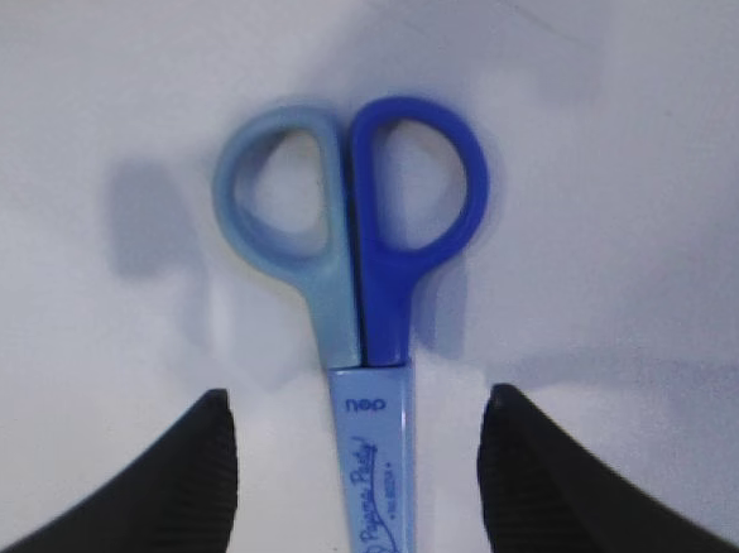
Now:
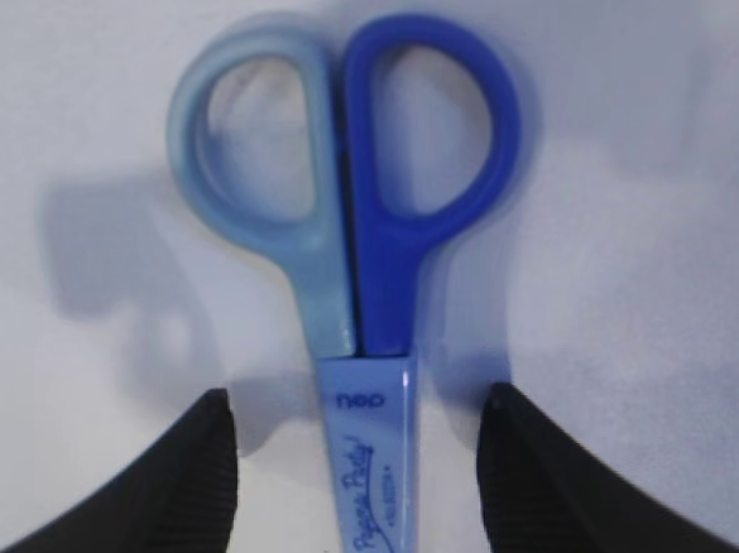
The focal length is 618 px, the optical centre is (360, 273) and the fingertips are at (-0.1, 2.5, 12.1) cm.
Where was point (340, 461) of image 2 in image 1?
[348, 459]
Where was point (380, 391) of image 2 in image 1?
[382, 396]
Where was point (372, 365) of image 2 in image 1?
[374, 374]
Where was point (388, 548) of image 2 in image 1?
[390, 540]
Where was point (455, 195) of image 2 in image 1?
[439, 234]
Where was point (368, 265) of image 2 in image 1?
[370, 290]
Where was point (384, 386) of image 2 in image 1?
[385, 392]
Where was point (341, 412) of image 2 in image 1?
[349, 415]
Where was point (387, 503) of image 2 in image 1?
[388, 497]
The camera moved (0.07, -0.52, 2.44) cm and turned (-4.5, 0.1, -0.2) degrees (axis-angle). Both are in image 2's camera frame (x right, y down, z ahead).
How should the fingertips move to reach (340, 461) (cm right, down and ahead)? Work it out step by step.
In image 1: (348, 459)
Lens distortion: small
With the camera's turn undone = (348, 459) rotated by (4.5, -0.1, 0.2) degrees = (347, 407)
Disparity in y = 407 - 461 = -54 px
Pixels from centre = 407 - 273 = 134 px
Depth = (focal length * move down - pixels from centre * move ahead) / disparity = (618 * (-0.52) - 134 * 2.44) / (-54) = (-321.36 - 326.96) / (-54) = -648.32 / (-54) = 12.0 cm
Right of the camera = (x - centre x) * depth / focal length = (340 - 360) * 12.0 / 618 = -0.4 cm
Down from the camera = (y - centre y) * depth / focal length = (461 - 273) * 12.0 / 618 = 3.7 cm
Offset = (right, down, depth) - fingertips = (-0.4, 3.7, 12.0) - (-0.1, 2.5, 12.1) = (-0.3, 1.2, -0.1) cm
Between the fingers? yes
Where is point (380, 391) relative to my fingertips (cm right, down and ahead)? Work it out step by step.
In image 1: (382, 396)
Lens distortion: small
With the camera's turn undone = (382, 396) rotated by (4.5, -0.1, 0.2) degrees = (380, 346)
Disparity in y = 346 - 391 = -45 px
Pixels from centre = 346 - 273 = 73 px
Depth = (focal length * move down - pixels from centre * move ahead) / disparity = (618 * (-0.52) - 73 * 2.44) / (-45) = (-321.36 - 178.12) / (-45) = -499.48 / (-45) = 11.1 cm
Right of the camera = (x - centre x) * depth / focal length = (380 - 360) * 11.1 / 618 = 0.4 cm
Down from the camera = (y - centre y) * depth / focal length = (391 - 273) * 11.1 / 618 = 2.1 cm
Offset = (right, down, depth) - fingertips = (0.4, 2.1, 11.1) - (-0.1, 2.5, 12.1) = (0.5, -0.4, -1.0) cm
Between the fingers? yes
